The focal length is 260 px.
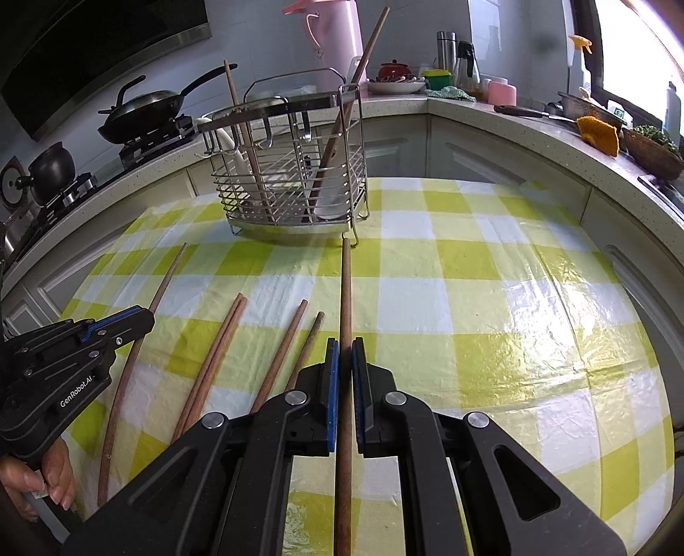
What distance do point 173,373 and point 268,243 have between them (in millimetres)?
171

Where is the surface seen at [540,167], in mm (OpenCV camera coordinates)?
(341, -200, 332)

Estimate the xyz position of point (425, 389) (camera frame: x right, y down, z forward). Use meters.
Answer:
(0.052, 0.069, 0.154)

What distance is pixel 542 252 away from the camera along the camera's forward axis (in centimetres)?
23.2

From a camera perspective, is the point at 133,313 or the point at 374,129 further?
the point at 374,129

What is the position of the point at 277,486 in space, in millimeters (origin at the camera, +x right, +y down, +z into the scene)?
(-14, 44, 43)

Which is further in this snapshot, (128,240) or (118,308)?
(128,240)

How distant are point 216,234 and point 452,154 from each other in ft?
1.83

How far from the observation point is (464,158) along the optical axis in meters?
0.53

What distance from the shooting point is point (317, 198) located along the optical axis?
0.24 metres

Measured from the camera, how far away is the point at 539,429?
117 millimetres

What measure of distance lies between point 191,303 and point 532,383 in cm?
30.3

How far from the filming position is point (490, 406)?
138 millimetres

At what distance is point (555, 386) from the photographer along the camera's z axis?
134 mm

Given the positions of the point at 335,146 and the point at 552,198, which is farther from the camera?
the point at 552,198

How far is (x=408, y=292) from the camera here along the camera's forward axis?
0.704ft

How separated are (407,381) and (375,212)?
21.0 centimetres

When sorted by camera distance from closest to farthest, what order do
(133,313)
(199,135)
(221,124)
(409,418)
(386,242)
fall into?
(409,418) < (133,313) < (221,124) < (386,242) < (199,135)

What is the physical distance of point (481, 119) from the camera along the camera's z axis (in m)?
0.39

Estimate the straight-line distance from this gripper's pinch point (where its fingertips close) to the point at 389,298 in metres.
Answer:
0.09

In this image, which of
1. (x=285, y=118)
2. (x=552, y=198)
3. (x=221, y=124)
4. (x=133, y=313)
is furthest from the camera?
(x=285, y=118)

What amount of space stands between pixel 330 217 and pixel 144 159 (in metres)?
0.59

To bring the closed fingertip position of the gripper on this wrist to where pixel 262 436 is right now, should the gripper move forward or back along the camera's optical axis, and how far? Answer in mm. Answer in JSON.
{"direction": "back", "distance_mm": 71}

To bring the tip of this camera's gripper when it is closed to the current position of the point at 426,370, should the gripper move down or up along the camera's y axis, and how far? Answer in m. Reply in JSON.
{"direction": "down", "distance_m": 0.022}

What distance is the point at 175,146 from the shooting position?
0.46m

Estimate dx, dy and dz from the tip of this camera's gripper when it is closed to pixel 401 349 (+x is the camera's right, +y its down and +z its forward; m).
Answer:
(0.039, 0.011, 0.049)

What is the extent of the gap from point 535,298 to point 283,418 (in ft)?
0.75
